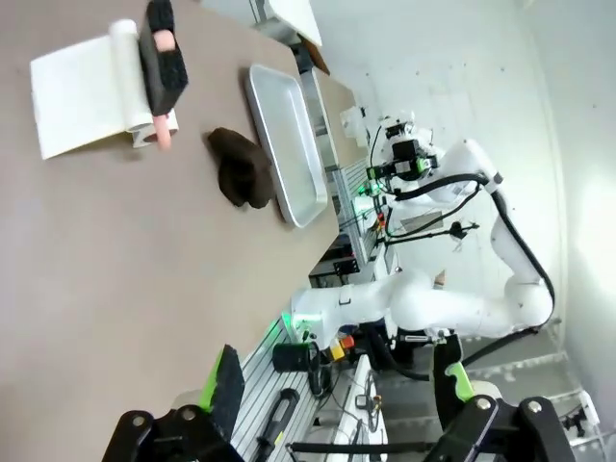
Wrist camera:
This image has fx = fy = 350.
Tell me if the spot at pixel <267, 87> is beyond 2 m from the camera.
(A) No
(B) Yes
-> (A)
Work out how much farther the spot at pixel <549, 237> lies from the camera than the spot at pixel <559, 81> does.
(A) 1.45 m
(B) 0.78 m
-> (B)
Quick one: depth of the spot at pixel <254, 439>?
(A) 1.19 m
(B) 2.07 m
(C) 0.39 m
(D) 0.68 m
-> (D)
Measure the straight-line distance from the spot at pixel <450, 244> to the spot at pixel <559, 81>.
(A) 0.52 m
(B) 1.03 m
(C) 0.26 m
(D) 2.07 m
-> (D)
